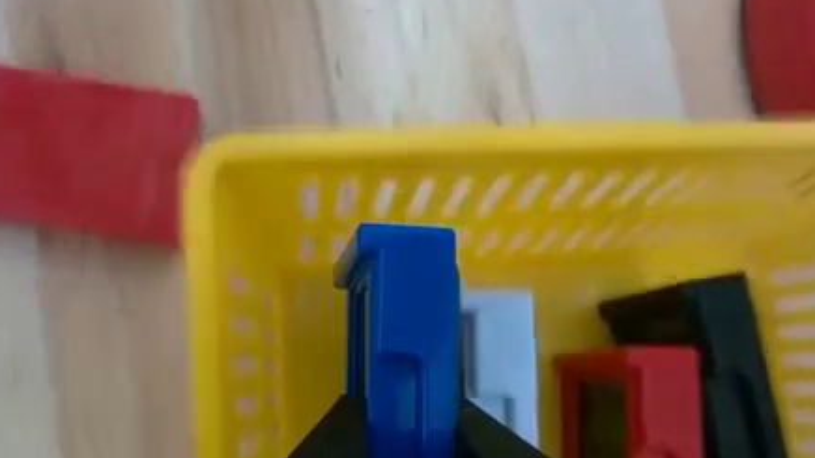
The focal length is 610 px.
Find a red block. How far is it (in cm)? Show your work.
Pixel: (38, 148)
Edges: (35, 222), (59, 75)
Size in the image = sqrt((59 - 35)^2 + (222 - 75)^2) = 149 px
Real size ≈ 3.4 cm
Depth = focal length * real size / size in the image = 610 * 3.4 / 149 = 13.9 cm
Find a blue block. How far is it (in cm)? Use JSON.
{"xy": [395, 268], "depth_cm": 9.4}
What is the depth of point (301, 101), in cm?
15.7
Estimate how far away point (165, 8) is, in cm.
15.6
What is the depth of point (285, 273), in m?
0.146
